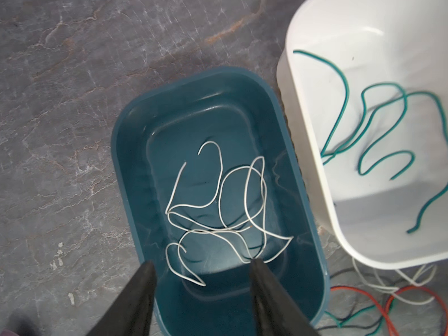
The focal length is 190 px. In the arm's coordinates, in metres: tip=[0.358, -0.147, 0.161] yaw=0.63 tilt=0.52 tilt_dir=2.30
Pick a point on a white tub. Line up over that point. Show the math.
White tub: at (388, 38)
Where the gripper would land: (202, 213)
Error right in the image ≈ 0.215 m
Error up in the image ≈ 0.193 m
Image right, in the arm's axes = (cos(yaw), sin(yaw)) = (cos(0.63), sin(0.63)) = (0.808, 0.589)
Image up, in the arm's axes = (-sin(yaw), cos(yaw)) = (-0.589, 0.808)
Move = error right * image right + error up * image up = 0.215 * (0.808, 0.589) + 0.193 * (-0.589, 0.808) = (0.060, 0.283) m
Goal = tip + move = (0.358, -0.147) + (0.060, 0.283) = (0.418, 0.136) m
Distance to move = sqrt(0.060^2 + 0.283^2) = 0.289 m
Lined up before the move (within 0.02 m)? 0.289 >= 0.02, so no
